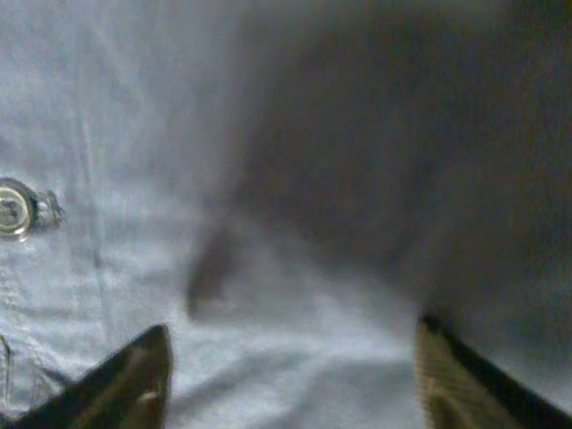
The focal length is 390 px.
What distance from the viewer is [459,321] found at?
9.6 centimetres

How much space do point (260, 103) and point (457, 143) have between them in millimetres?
46

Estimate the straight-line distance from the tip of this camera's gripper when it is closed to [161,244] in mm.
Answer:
47

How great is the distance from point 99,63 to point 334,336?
0.094 m

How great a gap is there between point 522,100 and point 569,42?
0.50 inches

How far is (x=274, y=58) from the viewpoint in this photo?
0.089 metres

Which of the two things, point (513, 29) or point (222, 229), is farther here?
point (222, 229)

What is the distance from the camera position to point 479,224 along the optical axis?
0.290 feet

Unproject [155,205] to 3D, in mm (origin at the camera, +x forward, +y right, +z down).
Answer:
(106, -36, -2)

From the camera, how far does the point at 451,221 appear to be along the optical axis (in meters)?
0.090

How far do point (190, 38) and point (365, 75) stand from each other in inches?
1.67

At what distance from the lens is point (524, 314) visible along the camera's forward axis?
91 mm

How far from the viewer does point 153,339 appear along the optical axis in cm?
8.6

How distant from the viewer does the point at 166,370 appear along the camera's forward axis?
0.311ft

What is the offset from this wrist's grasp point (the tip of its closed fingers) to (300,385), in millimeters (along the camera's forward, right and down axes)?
(18, 3, 16)

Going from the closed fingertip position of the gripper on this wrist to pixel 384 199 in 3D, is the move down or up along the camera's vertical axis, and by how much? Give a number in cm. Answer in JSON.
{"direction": "up", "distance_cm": 3.8}

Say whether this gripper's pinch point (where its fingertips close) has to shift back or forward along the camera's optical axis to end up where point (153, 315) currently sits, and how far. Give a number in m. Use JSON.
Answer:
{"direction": "forward", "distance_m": 0.024}

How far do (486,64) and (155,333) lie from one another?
91mm

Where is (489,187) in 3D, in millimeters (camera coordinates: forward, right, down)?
(85, 45, -6)

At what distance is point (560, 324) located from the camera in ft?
0.294

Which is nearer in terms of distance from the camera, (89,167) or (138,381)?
(138,381)

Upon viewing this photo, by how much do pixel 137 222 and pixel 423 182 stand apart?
0.078m

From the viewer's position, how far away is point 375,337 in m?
0.103

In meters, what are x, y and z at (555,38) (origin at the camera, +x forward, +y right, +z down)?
(0.074, 0.053, -0.034)

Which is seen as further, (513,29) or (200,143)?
(200,143)
